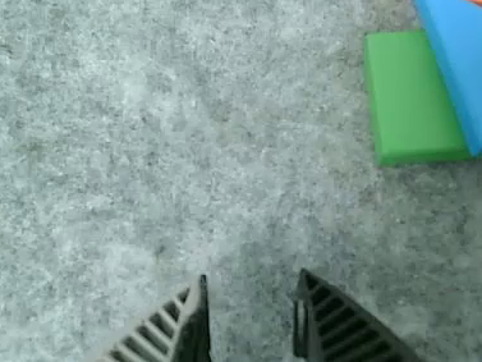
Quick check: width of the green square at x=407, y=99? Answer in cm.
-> 1.9 cm.
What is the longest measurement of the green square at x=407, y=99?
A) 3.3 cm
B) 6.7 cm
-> A) 3.3 cm
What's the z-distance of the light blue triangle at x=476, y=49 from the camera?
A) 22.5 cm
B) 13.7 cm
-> B) 13.7 cm
